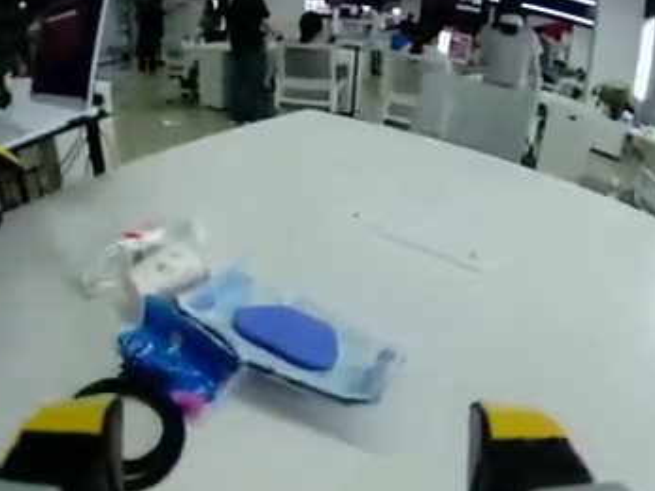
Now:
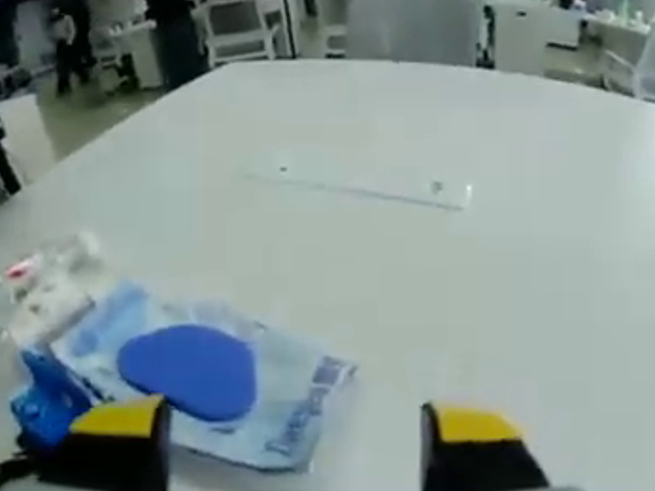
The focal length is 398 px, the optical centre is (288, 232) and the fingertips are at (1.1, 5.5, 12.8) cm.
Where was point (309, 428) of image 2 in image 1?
[377, 383]
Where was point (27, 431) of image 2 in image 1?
[131, 360]
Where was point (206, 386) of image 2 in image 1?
[301, 346]
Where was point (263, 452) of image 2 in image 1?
[344, 391]
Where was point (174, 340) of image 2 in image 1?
[275, 314]
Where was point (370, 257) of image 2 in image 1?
[422, 293]
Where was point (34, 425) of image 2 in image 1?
[141, 357]
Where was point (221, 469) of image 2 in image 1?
[309, 404]
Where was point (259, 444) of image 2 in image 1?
[341, 386]
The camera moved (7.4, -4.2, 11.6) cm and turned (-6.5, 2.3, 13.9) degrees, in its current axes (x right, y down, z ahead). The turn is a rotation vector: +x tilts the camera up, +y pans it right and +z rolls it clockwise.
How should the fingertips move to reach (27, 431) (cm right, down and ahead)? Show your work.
Match in image 1: (131, 360)
Lens distortion: too large to triangulate
Depth by eye ≈ 23.6 cm
Right of the camera ≈ -20.8 cm
Down from the camera ≈ 15.9 cm
Offset = (right, down, depth) - fingertips = (-20.8, 15.9, 23.6) - (1.1, 5.5, 12.8) = (-21.9, 10.4, 10.8) cm
Would closing now pinch that exact spot? no
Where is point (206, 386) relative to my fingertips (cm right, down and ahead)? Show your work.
Match in image 1: (301, 346)
Lens distortion: too large to triangulate
Depth by eye ≈ 23.9 cm
Right of the camera ≈ -5.3 cm
Down from the camera ≈ 9.9 cm
Offset = (right, down, depth) - fingertips = (-5.3, 9.9, 23.9) - (1.1, 5.5, 12.8) = (-6.4, 4.4, 11.1) cm
Would closing now pinch that exact spot? no
